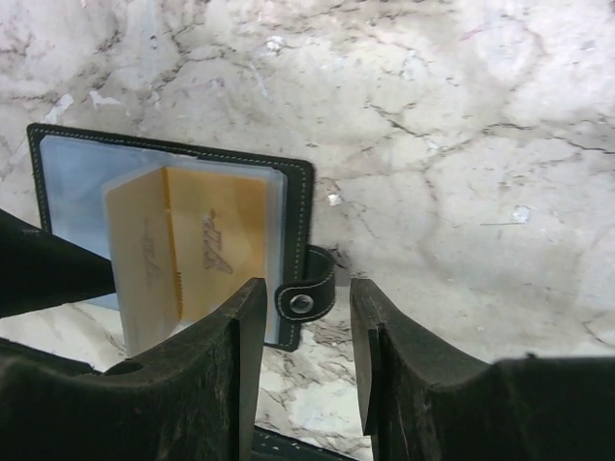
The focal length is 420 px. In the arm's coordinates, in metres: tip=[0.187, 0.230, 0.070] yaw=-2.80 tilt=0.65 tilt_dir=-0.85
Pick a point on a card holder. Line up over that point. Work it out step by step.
Card holder: pixel (300, 199)
Where the gripper would land: (346, 240)
Offset right in the image ≈ -0.020 m
Offset up in the image ≈ 0.021 m
Image right, in the arm's axes = (cos(yaw), sin(yaw)) = (cos(-2.80), sin(-2.80)) = (-0.942, -0.335)
Image up, in the arm's axes = (-sin(yaw), cos(yaw)) = (0.335, -0.942)
Move = offset right · image right + offset up · image up = -0.020 · (-0.942, -0.335) + 0.021 · (0.335, -0.942) = (0.026, -0.013) m
Goal = tip + move = (0.187, 0.230) + (0.026, -0.013) = (0.213, 0.217) m
Length of the move = √(0.026² + (-0.013)²) = 0.029 m
Lined up already (within 0.02 m)? 0.029 ≥ 0.02, so no
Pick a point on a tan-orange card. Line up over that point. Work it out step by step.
Tan-orange card: pixel (241, 208)
Where the gripper would land: (346, 240)
Offset right in the image ≈ -0.048 m
Offset up in the image ≈ 0.016 m
Image right, in the arm's axes = (cos(yaw), sin(yaw)) = (cos(-2.80), sin(-2.80)) = (-0.942, -0.335)
Image up, in the arm's axes = (-sin(yaw), cos(yaw)) = (0.335, -0.942)
Move = offset right · image right + offset up · image up = -0.048 · (-0.942, -0.335) + 0.016 · (0.335, -0.942) = (0.051, 0.001) m
Goal = tip + move = (0.187, 0.230) + (0.051, 0.001) = (0.238, 0.231) m
Length of the move = √(0.051² + 0.001²) = 0.051 m
Lined up already (within 0.02 m)? 0.051 ≥ 0.02, so no
